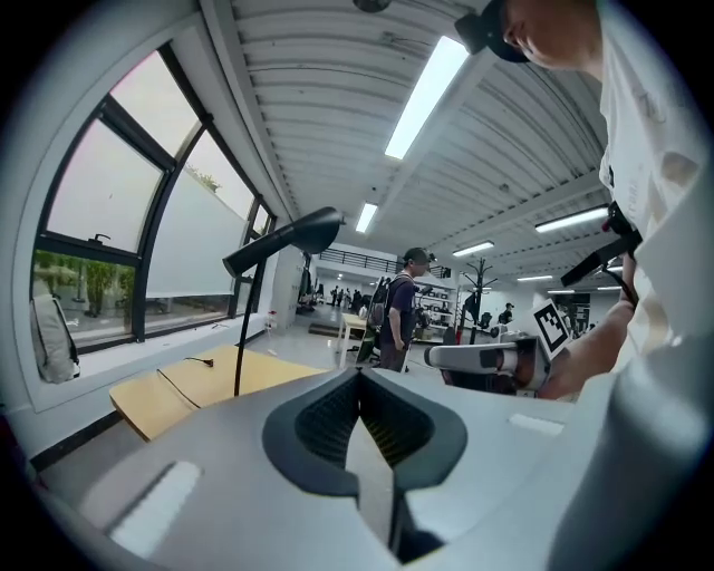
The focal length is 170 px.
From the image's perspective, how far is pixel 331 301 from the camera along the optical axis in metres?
4.64

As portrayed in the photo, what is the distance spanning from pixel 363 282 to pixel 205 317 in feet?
12.24

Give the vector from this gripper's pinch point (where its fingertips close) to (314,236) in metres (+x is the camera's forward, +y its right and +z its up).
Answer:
(0.298, -0.115, 0.173)

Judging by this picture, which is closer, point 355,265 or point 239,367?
point 239,367

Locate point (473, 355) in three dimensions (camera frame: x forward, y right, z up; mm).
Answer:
(176, 145, -88)

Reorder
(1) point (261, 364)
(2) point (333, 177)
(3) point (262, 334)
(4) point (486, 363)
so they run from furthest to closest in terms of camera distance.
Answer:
(3) point (262, 334)
(2) point (333, 177)
(1) point (261, 364)
(4) point (486, 363)

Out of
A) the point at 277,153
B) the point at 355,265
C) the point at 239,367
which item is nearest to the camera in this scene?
the point at 239,367

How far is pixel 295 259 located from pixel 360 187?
78.63 inches

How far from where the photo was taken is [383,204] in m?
2.79

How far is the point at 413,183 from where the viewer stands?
224.8cm

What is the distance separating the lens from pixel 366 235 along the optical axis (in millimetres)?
4516

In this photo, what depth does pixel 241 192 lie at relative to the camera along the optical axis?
2.07 meters

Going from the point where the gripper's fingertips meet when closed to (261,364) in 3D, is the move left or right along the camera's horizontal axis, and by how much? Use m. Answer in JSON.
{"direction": "left", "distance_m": 0.432}

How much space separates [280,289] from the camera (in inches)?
135.59

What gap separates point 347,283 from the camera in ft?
15.64

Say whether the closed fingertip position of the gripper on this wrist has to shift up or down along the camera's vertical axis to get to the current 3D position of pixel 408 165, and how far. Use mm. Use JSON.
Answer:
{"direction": "up", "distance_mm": 1498}

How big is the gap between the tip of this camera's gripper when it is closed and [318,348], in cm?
333.4

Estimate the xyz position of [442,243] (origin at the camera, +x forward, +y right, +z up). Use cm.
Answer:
(410.1, 225.7, 108.2)

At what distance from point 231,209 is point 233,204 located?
100 millimetres

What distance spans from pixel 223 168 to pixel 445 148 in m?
2.66

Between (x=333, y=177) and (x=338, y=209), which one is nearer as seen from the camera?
(x=333, y=177)

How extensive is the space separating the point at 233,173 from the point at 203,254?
3.854 feet

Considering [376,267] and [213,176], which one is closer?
[213,176]

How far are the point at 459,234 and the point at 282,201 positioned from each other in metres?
3.87

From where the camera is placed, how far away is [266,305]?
10.967 ft

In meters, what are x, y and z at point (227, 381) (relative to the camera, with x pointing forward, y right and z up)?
(0.448, -0.446, -0.336)

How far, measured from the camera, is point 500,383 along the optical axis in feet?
0.52
